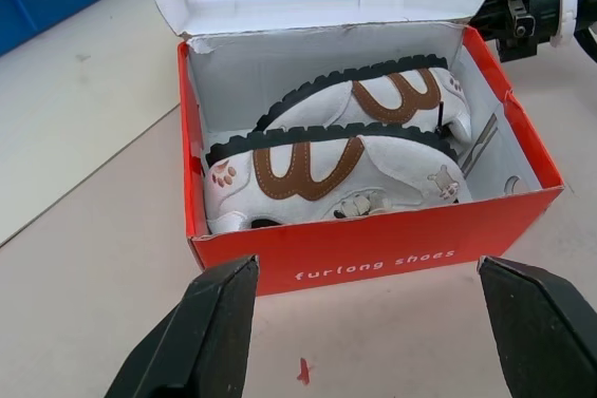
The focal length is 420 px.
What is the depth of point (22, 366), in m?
0.234
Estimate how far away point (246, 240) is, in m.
0.196
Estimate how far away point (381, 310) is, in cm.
26.4
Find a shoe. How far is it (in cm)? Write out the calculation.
Position in the image: (313, 174)
Opposite edges: (204, 186), (455, 156)
Size in pixels = √((455 - 204)² + (186 - 156)²) = 253 px
Physical size ≈ 14.6 cm
Distance = focal length · physical size / size in pixels = 420 · 14.6 / 253 = 24.2 cm
